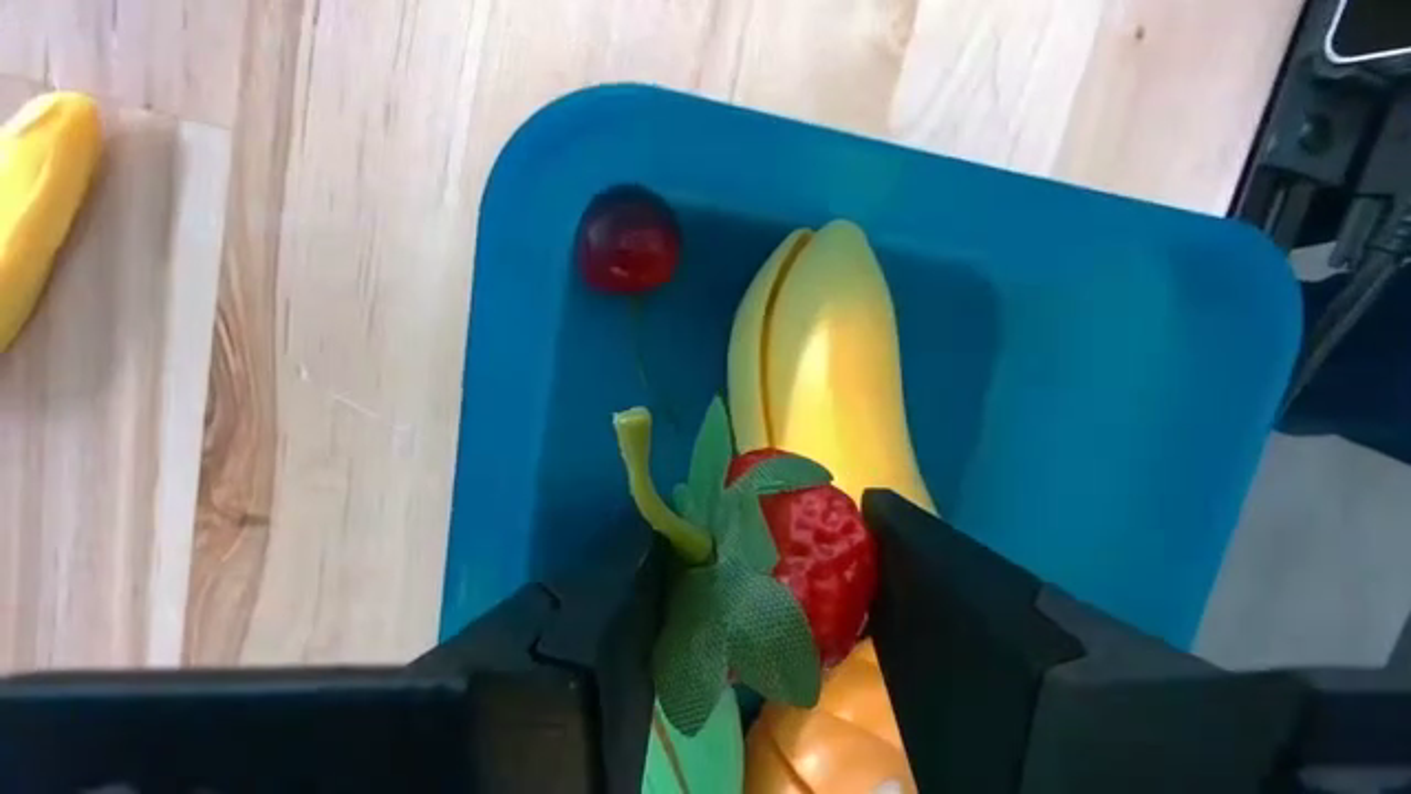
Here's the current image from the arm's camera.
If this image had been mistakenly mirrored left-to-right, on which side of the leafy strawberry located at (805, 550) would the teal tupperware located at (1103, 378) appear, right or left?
left
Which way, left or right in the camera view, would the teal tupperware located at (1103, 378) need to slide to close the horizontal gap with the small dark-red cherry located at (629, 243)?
left
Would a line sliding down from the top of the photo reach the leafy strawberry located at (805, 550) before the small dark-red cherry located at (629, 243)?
no
